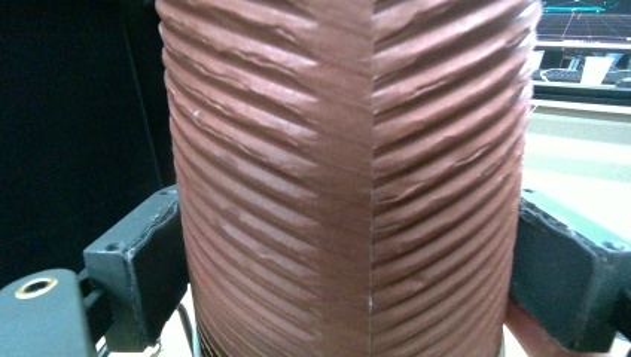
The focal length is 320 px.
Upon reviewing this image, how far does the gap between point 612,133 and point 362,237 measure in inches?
58.32

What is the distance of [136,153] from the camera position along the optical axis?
116.4 cm

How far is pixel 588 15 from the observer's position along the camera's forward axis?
1.280 meters

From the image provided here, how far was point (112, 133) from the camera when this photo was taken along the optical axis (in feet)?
3.525

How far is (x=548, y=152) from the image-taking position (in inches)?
47.50

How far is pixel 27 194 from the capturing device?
2.898 ft

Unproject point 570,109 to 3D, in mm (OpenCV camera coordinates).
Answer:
(904, -243, 1133)

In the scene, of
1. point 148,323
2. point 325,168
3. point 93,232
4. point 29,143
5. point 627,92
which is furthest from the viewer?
point 93,232

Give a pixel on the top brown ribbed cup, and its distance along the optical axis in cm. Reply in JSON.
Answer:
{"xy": [350, 179], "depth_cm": 4.6}

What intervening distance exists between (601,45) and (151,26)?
173.4 cm

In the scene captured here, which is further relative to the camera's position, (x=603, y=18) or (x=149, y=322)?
(x=603, y=18)

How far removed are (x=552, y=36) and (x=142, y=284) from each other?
1.760 meters

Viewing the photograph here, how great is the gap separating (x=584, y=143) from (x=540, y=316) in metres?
1.425

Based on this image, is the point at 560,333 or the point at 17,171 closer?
the point at 560,333

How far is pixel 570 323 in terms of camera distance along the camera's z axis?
0.067 metres

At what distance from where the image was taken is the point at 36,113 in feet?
2.859

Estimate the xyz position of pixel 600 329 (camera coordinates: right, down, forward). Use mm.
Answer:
(57, 30, 65)

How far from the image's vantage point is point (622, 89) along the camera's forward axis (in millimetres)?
771
